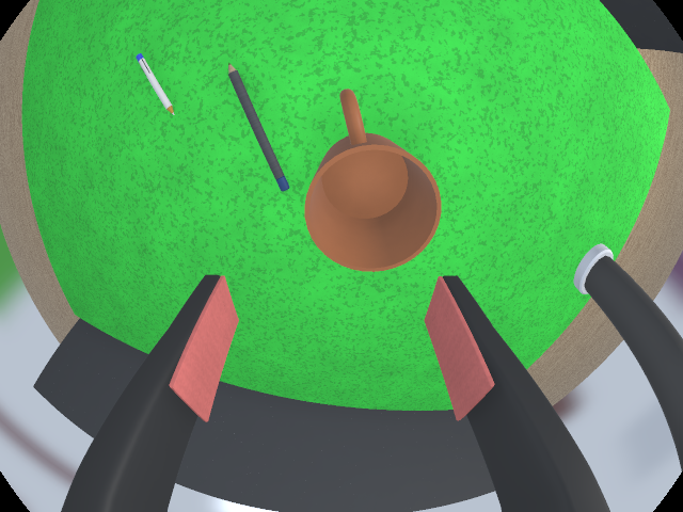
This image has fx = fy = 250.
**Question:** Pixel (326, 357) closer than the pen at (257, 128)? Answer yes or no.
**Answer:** No

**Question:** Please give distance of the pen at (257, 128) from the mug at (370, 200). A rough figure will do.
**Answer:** 12 cm

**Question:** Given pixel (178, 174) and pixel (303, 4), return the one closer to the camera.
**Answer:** Pixel (303, 4)

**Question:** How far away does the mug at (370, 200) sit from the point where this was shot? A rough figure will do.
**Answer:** 23 cm

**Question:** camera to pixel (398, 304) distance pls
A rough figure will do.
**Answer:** 31 cm

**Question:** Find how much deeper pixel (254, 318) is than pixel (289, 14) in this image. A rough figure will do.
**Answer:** 19 cm

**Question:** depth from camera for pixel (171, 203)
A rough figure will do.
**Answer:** 24 cm

